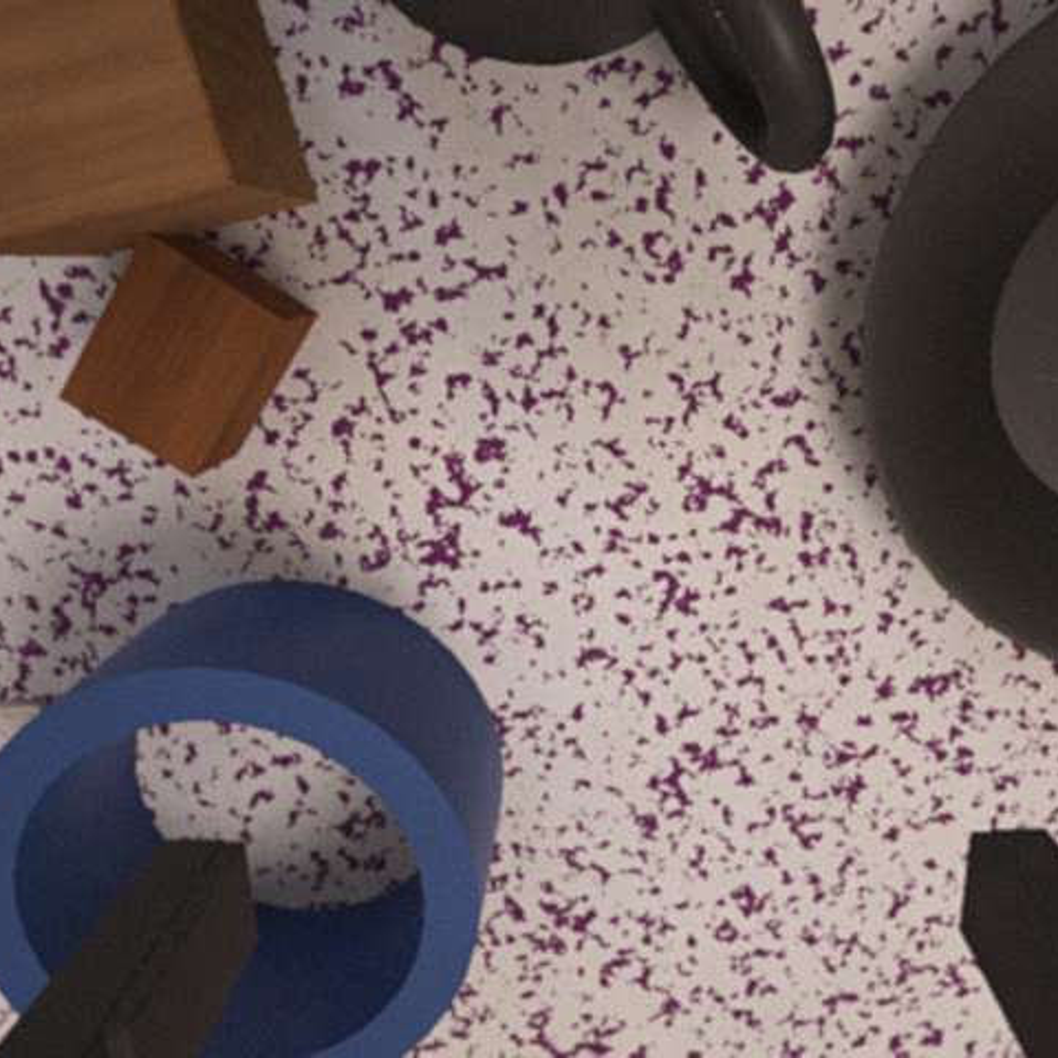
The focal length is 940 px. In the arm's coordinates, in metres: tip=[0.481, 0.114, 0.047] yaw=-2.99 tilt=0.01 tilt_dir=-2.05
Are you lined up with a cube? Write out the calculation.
Cube: at (84, 117)
Where the gripper would land: (604, 570)
Offset right in the picture ≈ -0.078 m
Offset up in the picture ≈ 0.088 m
Picture right, in the arm's axes = (cos(yaw), sin(yaw)) = (cos(-2.99), sin(-2.99)) = (-0.989, -0.151)
Picture up, in the arm's axes = (-sin(yaw), cos(yaw)) = (0.151, -0.989)
Move = offset right × picture right + offset up × picture up = -0.078 × (-0.989, -0.151) + 0.088 × (0.151, -0.989) = (0.090, -0.075) m
New position = tip + move = (0.481, 0.114) + (0.090, -0.075) = (0.571, 0.039) m
Length of the move = √(0.090² + (-0.075)²) = 0.117 m
Lined up (within 0.02 m)? 0.117 ≥ 0.02, so no
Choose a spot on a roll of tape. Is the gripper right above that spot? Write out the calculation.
Roll of tape: at (311, 693)
Where the gripper would land: (604, 570)
Offset right in the picture ≈ -0.052 m
Offset up in the picture ≈ -0.006 m
Picture right, in the arm's axes = (cos(yaw), sin(yaw)) = (cos(-2.99), sin(-2.99)) = (-0.989, -0.151)
Picture up, in the arm's axes = (-sin(yaw), cos(yaw)) = (0.151, -0.989)
Move = offset right × picture right + offset up × picture up = -0.052 × (-0.989, -0.151) + (-0.006) × (0.151, -0.989) = (0.051, 0.014) m
New position = tip + move = (0.481, 0.114) + (0.051, 0.014) = (0.532, 0.128) m
Length of the move = √(0.051² + 0.014²) = 0.053 m
Lined up (within 0.02 m)? 0.053 ≥ 0.02, so no
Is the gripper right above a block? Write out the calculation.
Block: at (186, 351)
Where the gripper would land: (604, 570)
Offset right in the picture ≈ -0.076 m
Offset up in the picture ≈ 0.051 m
Picture right, in the arm's axes = (cos(yaw), sin(yaw)) = (cos(-2.99), sin(-2.99)) = (-0.989, -0.151)
Picture up, in the arm's axes = (-sin(yaw), cos(yaw)) = (0.151, -0.989)
Move = offset right × picture right + offset up × picture up = -0.076 × (-0.989, -0.151) + 0.051 × (0.151, -0.989) = (0.083, -0.039) m
New position = tip + move = (0.481, 0.114) + (0.083, -0.039) = (0.564, 0.075) m
Length of the move = √(0.083² + (-0.039)²) = 0.092 m
Lined up (within 0.02 m)? 0.092 ≥ 0.02, so no
